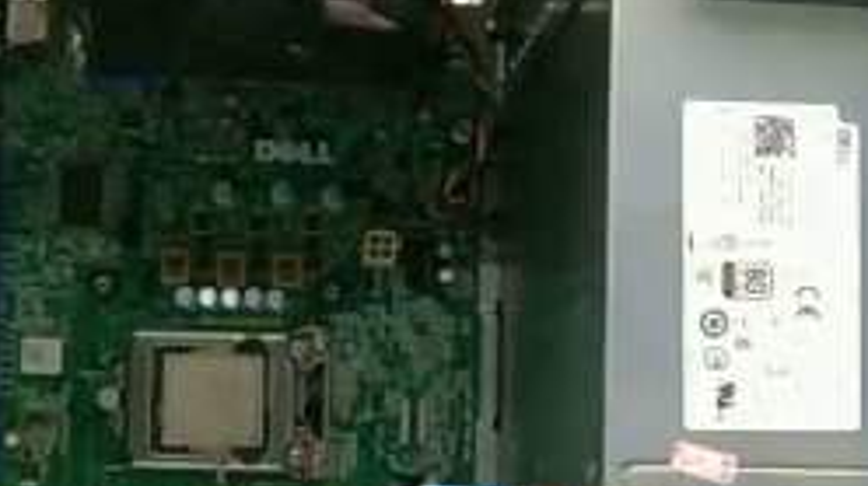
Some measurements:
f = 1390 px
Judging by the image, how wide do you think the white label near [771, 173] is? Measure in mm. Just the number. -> 42
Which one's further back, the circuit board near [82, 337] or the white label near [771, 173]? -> circuit board
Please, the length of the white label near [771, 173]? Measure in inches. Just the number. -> 3.0
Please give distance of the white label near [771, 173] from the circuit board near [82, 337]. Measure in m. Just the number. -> 0.229
